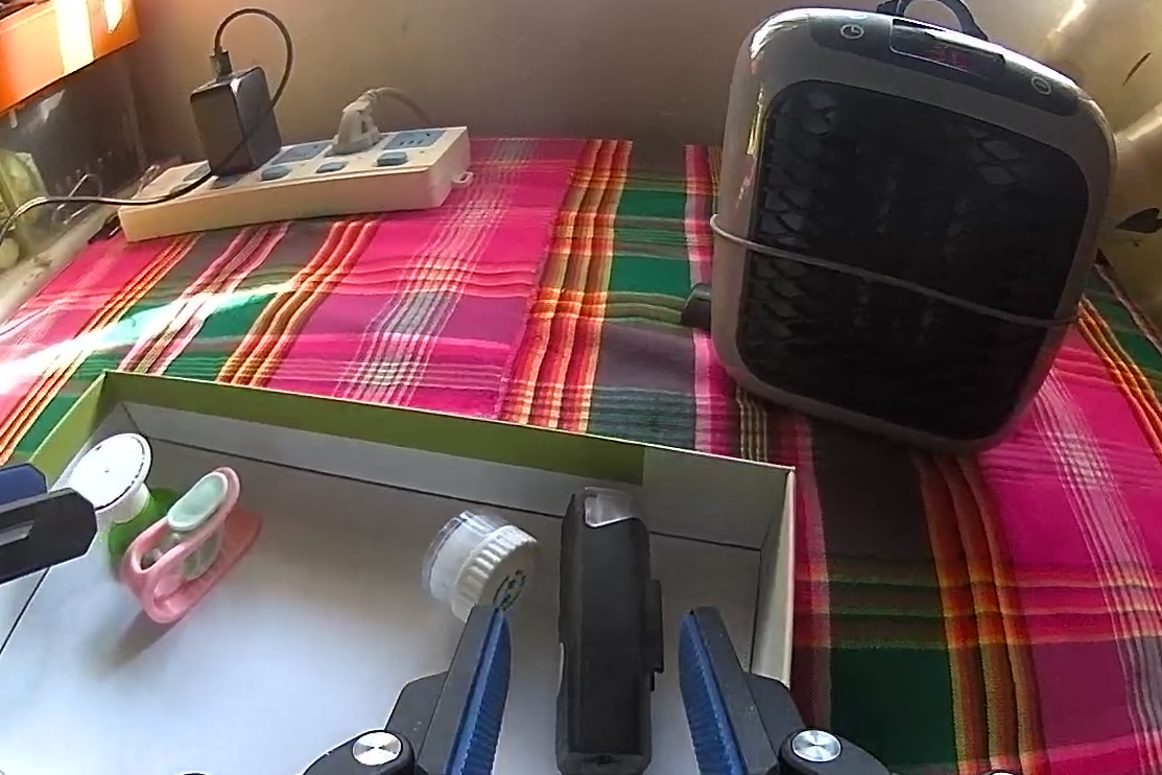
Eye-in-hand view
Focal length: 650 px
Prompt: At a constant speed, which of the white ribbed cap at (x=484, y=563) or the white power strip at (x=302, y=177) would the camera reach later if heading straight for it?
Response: the white power strip

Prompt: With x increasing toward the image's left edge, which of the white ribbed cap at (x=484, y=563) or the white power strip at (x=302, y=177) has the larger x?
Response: the white power strip

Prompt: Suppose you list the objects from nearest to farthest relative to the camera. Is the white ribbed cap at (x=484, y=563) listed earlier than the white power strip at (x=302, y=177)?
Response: yes

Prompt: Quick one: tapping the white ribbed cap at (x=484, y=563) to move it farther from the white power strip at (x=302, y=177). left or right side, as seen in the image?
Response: left

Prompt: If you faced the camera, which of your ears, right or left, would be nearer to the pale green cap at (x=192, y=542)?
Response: right

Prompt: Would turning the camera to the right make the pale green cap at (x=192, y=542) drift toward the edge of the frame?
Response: yes

